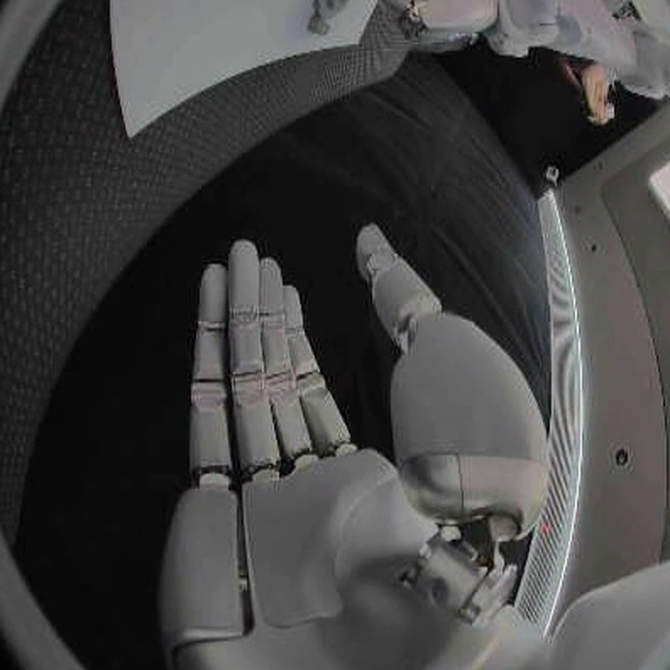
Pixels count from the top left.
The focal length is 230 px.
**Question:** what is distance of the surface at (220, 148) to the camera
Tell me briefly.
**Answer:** I'd say 235 millimetres.

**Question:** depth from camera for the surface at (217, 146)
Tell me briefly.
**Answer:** Roughly 227 millimetres.

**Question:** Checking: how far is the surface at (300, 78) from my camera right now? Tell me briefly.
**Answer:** Approximately 261 millimetres.

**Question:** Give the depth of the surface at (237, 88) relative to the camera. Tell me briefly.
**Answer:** Somewhere near 186 millimetres.

